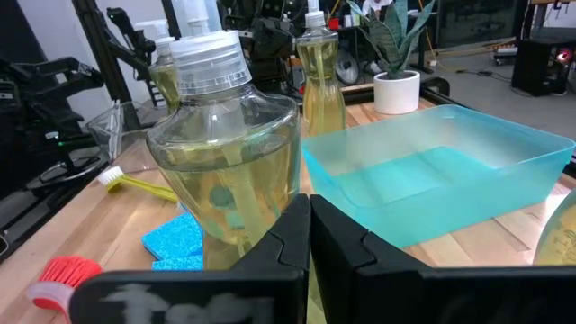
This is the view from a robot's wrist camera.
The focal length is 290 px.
[INFO] the red brush near (68,270) side relative to gripper (left/right): left
[INFO] alignment offset from the gripper's centerline to the blue sponge near (173,242) (meters; use signs: + is right and up): [-0.14, -0.15]
[INFO] up-down alignment to the red brush near (68,270), tool frame (meters; count up as positive): -0.15
